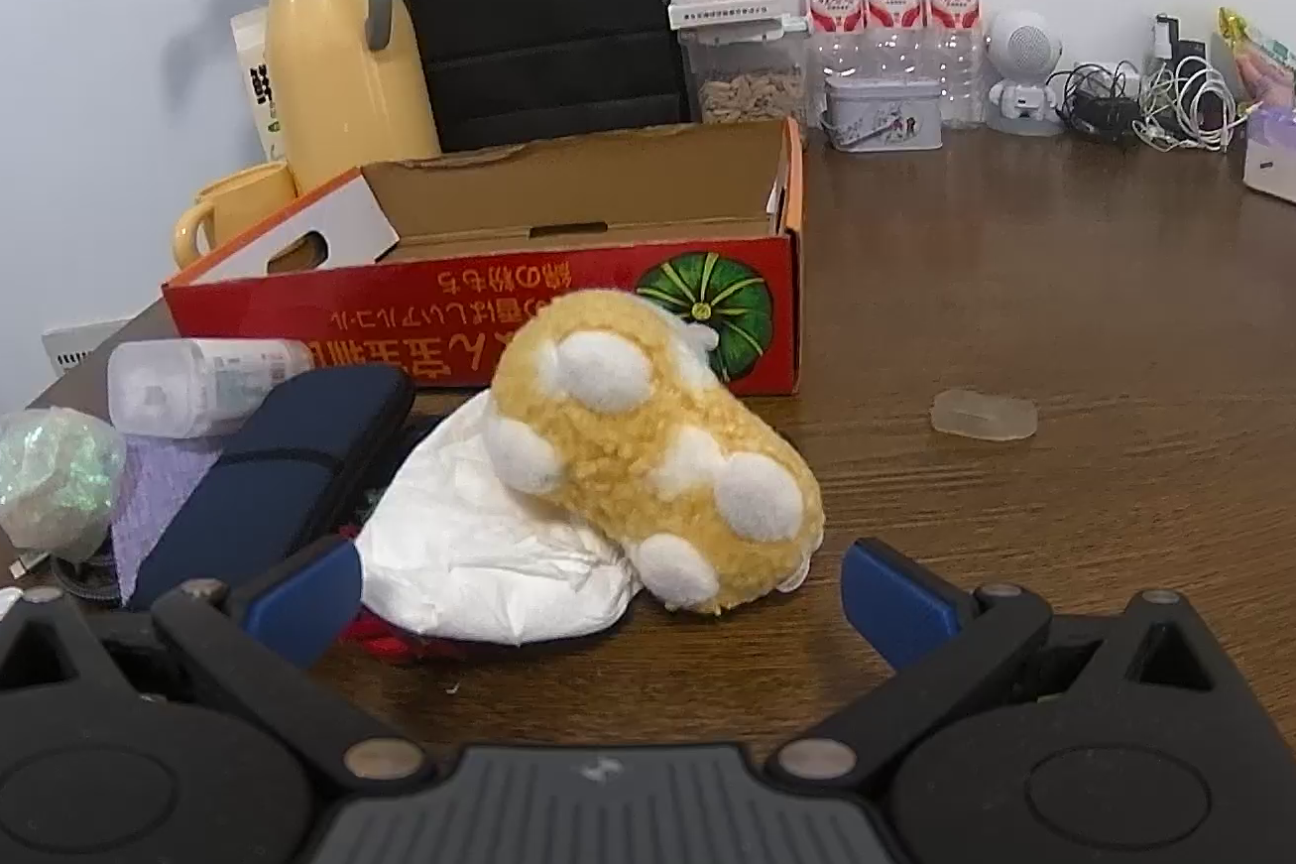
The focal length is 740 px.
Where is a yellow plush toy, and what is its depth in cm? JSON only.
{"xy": [610, 421], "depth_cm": 18.7}
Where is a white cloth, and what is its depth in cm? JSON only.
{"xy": [472, 559], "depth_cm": 18.2}
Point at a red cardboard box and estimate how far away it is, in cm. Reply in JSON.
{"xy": [554, 223], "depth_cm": 53.3}
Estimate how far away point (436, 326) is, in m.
0.322
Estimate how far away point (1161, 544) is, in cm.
18.8
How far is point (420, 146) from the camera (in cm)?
62.5
